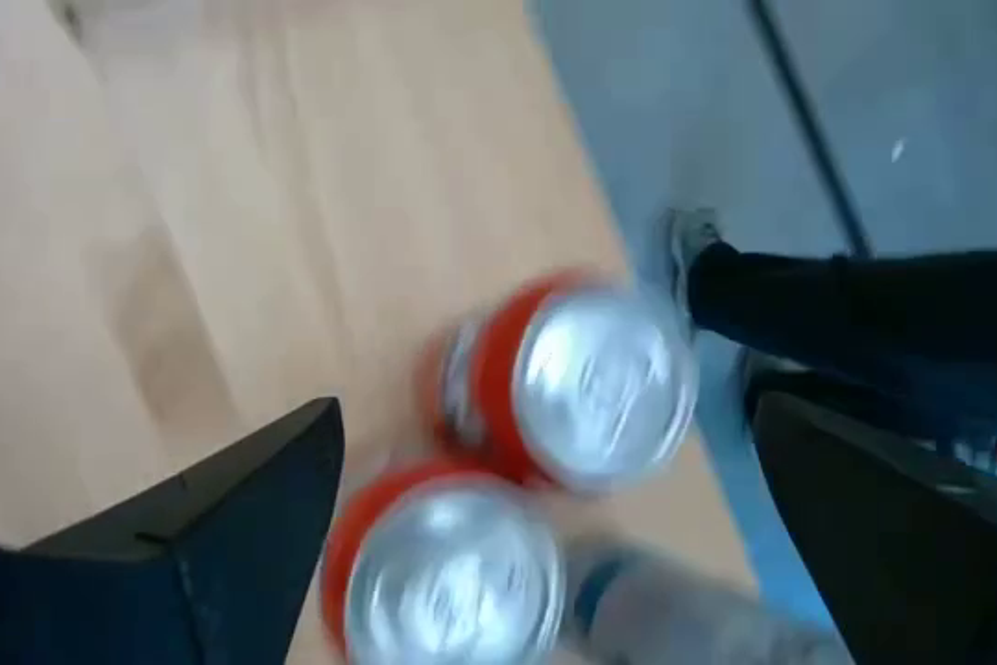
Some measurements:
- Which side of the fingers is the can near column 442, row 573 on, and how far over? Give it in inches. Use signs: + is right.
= -0.9
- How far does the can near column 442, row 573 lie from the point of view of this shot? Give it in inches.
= 5.6
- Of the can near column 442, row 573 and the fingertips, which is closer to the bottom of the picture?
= the can near column 442, row 573
